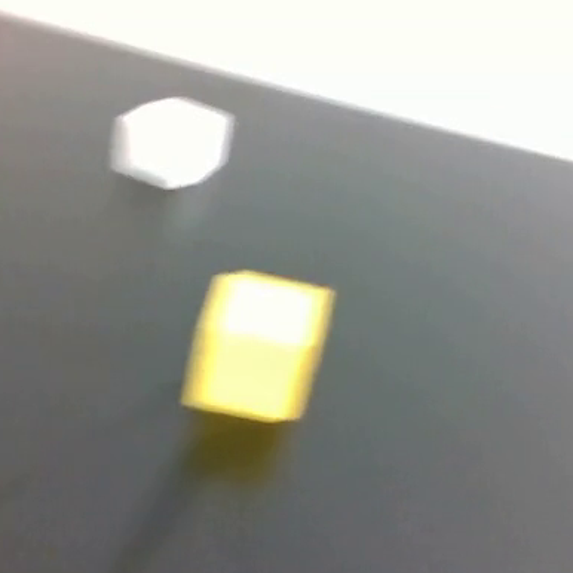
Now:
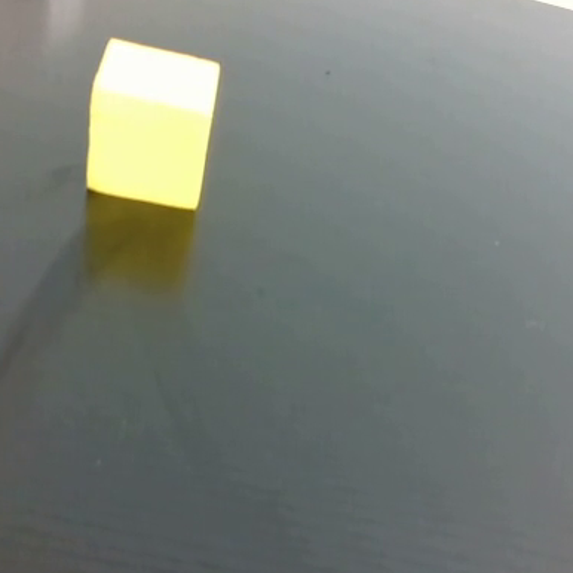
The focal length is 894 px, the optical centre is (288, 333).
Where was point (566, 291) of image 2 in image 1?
out of view
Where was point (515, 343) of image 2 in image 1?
out of view
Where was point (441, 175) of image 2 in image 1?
[515, 377]
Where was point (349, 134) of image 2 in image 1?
[428, 335]
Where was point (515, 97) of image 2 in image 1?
out of view
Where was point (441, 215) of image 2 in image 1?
[514, 422]
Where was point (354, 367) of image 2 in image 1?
out of view
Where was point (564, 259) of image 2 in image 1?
out of view
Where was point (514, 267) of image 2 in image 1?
out of view
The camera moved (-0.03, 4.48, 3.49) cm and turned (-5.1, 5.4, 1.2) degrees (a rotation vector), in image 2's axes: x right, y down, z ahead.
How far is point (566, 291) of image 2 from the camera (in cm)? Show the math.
Match in image 1: out of view, so can't triangulate
Depth ≈ 30.8 cm
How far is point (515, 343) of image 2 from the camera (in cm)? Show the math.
Match in image 1: out of view, so can't triangulate
Depth ≈ 28.0 cm
